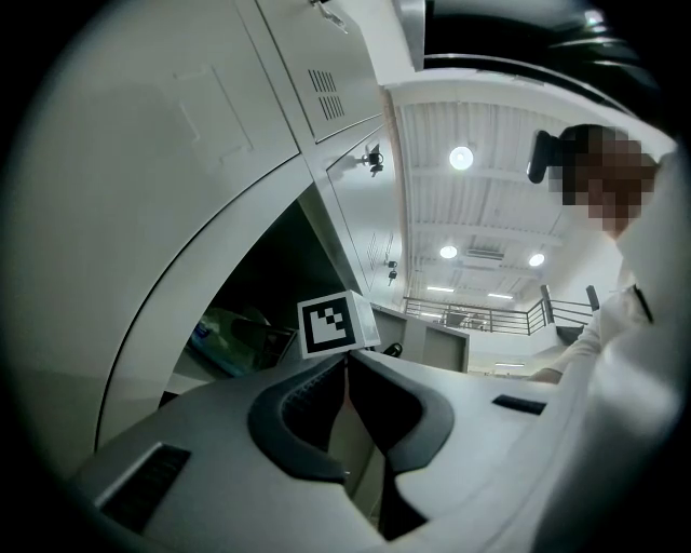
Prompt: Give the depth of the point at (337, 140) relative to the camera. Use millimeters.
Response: That's 177 millimeters.

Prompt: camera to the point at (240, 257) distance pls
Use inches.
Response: The point at (240, 257) sits about 3.8 inches away.

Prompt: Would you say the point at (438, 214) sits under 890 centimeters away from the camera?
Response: Yes

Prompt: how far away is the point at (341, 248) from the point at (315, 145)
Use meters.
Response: Approximately 0.133 meters.

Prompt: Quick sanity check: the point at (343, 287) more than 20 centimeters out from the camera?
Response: Yes

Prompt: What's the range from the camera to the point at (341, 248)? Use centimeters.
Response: 22.6 centimeters or so.

